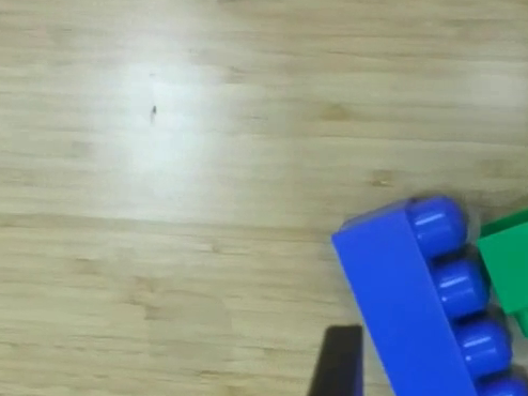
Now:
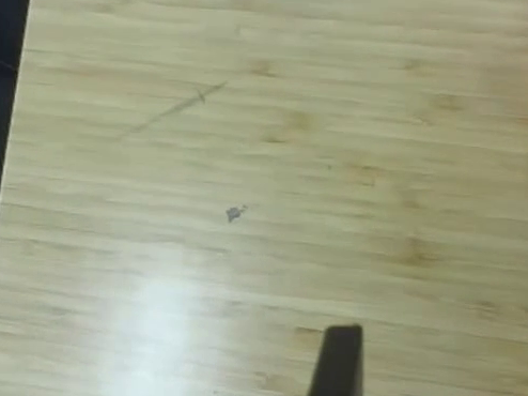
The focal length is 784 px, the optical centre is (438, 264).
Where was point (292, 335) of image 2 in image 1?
[215, 6]
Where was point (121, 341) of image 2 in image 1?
[53, 36]
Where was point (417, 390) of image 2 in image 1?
[344, 45]
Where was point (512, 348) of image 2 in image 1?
out of view
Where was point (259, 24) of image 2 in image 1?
out of view
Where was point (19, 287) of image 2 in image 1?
out of view
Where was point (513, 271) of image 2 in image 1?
out of view
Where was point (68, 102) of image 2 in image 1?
out of view
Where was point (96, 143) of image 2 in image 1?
out of view
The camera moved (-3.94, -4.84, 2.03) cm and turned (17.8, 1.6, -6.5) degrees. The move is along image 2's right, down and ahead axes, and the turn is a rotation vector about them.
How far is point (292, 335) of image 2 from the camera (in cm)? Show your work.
Match in image 1: (215, 6)
Lens distortion: small
With the camera's turn undone = (215, 6) rotated by (-17.8, -1.6, 6.5) degrees = (220, 234)
Shift in y = 234 − 335 = -101 px
Pixels from centre = 234 − 264 = -30 px
Depth = (focal length × move down − pixels from centre × move ahead) ÷ shift = (784 × (-4.84) − (-30) × 2.03) ÷ (-101) = (-3794.56 − (-60.9)) ÷ (-101) = -3733.66 ÷ (-101) = 37.0 cm
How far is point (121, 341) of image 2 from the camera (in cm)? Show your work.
Match in image 1: (53, 36)
Lens distortion: small
With the camera's turn undone = (53, 36) rotated by (-17.8, -1.6, 6.5) degrees = (59, 242)
Shift in y = 242 − 341 = -99 px
Pixels from centre = 242 − 264 = -22 px
Depth = (focal length × move down − pixels from centre × move ahead) ÷ shift = (784 × (-4.84) − (-22) × 2.03) ÷ (-99) = (-3794.56 − (-44.66)) ÷ (-99) = -3749.9 ÷ (-99) = 37.9 cm
